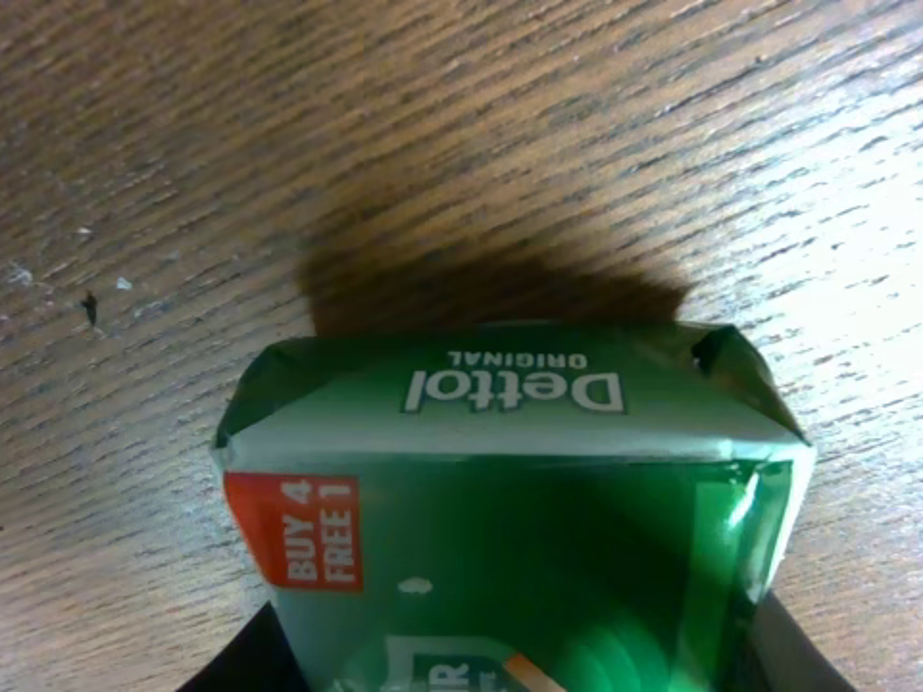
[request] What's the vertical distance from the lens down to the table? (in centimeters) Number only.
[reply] 6.8
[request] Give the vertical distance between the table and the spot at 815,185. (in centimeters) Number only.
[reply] 0.0
